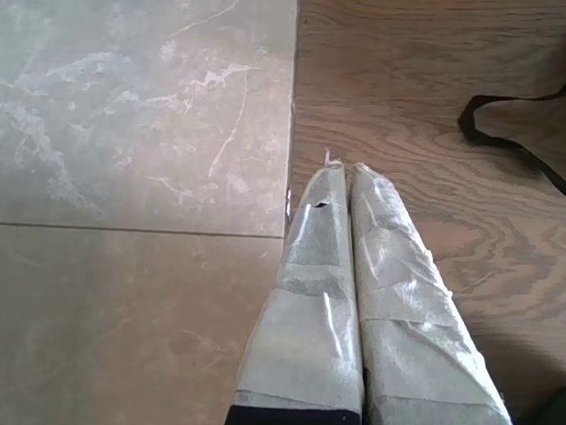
the spot at x=77, y=394 camera depth - 0.649 metres.
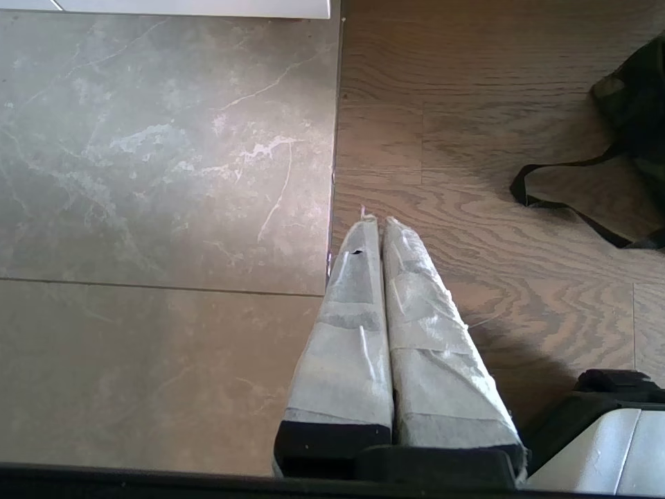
the spot at x=56, y=31 camera depth - 0.717 metres.
